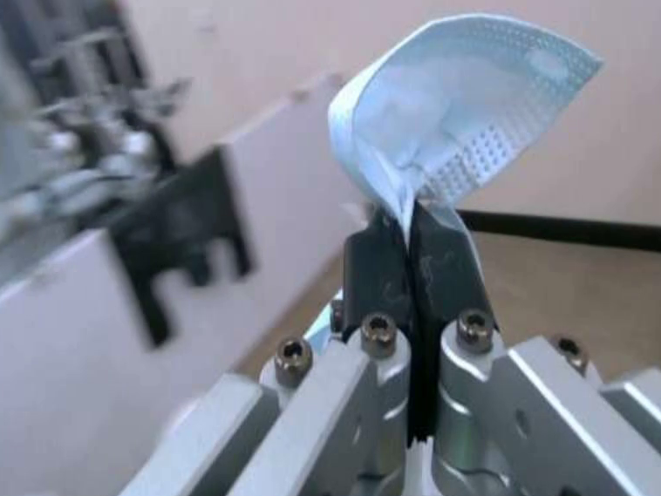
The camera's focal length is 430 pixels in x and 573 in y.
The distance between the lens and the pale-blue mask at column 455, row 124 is 13.3 cm.
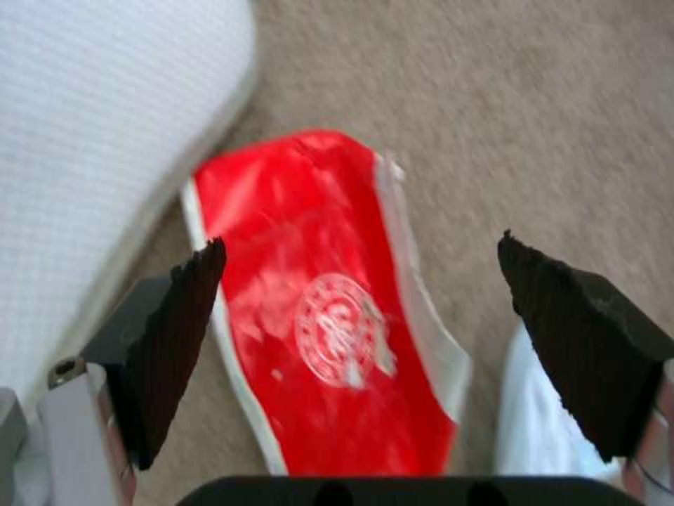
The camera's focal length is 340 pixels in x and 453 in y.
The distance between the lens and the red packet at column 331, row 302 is 16.1 cm.
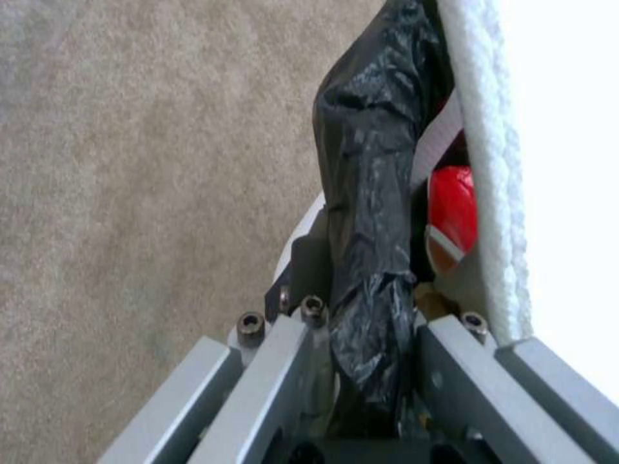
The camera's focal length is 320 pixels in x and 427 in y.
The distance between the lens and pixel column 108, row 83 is 41.0 cm.
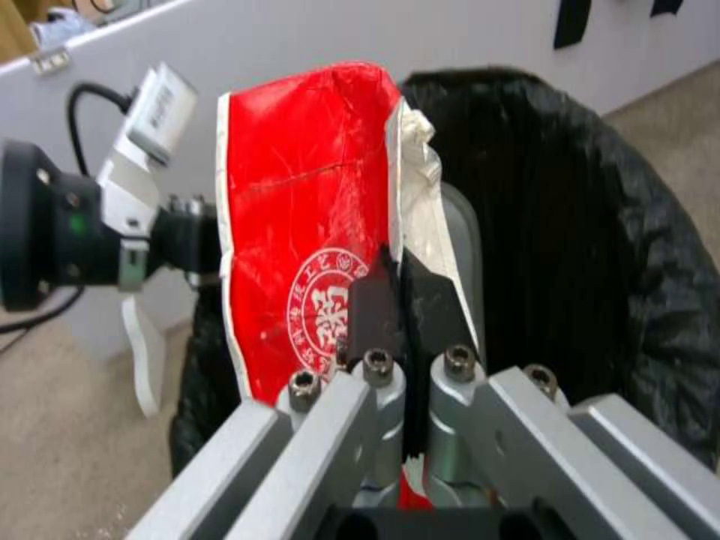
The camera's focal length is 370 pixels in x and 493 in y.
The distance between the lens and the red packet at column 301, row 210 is 15.7 cm.
